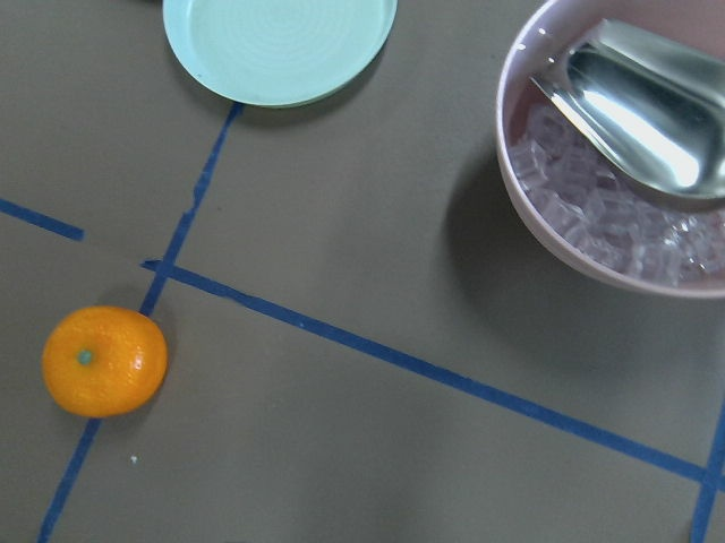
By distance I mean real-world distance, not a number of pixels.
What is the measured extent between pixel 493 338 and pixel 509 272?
0.161 ft

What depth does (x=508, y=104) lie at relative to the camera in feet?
1.056

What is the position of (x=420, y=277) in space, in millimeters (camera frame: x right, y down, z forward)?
(41, 6, 377)

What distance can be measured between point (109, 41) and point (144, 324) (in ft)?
0.822

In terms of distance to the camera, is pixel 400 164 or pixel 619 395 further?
pixel 400 164

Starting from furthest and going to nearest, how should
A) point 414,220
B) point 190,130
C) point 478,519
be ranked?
1. point 190,130
2. point 414,220
3. point 478,519

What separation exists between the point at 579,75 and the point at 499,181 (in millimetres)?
90

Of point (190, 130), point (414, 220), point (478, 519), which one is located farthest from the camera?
point (190, 130)

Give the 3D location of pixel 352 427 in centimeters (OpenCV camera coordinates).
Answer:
(-0.8, 10.8, 36.0)

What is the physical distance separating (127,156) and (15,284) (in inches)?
5.08

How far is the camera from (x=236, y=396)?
370 millimetres

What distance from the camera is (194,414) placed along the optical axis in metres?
0.369

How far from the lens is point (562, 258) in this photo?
31.1 centimetres

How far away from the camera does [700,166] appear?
0.294 metres

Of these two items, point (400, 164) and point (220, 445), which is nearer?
point (220, 445)

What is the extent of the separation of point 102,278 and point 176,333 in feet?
0.239

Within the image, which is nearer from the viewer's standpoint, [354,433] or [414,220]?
[354,433]

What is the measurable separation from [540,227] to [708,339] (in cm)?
16.5

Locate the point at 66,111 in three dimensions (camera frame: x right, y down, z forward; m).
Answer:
(-0.242, -0.129, 0.425)

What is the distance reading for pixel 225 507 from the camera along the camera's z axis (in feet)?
1.166

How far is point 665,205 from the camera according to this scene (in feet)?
0.970

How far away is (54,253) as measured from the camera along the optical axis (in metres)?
0.401

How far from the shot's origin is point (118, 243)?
1.308 feet
